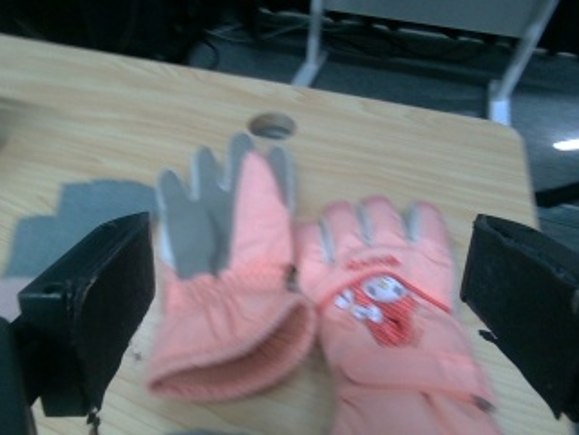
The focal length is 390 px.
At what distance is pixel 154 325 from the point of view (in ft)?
0.848

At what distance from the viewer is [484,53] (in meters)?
1.844

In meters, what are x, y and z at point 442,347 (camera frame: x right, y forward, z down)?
(0.080, 0.210, 0.068)

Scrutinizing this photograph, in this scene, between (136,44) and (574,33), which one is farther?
(574,33)

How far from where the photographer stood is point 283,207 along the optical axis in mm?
268

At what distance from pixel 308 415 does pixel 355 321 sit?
6.1 centimetres

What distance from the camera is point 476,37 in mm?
1880

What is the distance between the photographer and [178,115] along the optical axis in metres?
0.419

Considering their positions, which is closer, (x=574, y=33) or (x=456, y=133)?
(x=456, y=133)

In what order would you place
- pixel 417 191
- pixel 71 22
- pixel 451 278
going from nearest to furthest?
pixel 451 278 < pixel 417 191 < pixel 71 22

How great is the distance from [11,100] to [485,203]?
50.6 centimetres

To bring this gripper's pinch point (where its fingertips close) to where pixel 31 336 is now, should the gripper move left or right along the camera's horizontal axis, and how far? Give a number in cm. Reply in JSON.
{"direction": "left", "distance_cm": 4.4}

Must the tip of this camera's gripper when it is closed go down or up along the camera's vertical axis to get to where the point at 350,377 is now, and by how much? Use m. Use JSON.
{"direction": "down", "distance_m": 0.074}

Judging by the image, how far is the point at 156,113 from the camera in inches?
16.56

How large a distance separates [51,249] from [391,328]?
24.5cm

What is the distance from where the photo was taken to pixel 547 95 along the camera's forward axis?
1.627m

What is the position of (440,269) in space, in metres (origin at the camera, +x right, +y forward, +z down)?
(0.093, 0.249, 0.032)

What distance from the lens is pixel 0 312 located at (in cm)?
25.8

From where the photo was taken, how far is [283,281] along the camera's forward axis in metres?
0.246

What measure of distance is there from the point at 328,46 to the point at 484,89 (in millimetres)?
695

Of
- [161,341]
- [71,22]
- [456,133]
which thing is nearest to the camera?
[161,341]

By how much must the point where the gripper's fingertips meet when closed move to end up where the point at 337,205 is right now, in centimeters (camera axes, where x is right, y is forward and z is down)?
(3.3, 19.1, -1.5)

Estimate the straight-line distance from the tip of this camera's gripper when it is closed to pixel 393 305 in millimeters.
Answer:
136

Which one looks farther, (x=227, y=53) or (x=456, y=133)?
(x=227, y=53)

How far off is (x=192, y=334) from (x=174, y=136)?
244 mm

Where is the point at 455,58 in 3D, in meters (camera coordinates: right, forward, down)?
(0.741, 1.798, -0.712)

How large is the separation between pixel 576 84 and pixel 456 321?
6.346ft
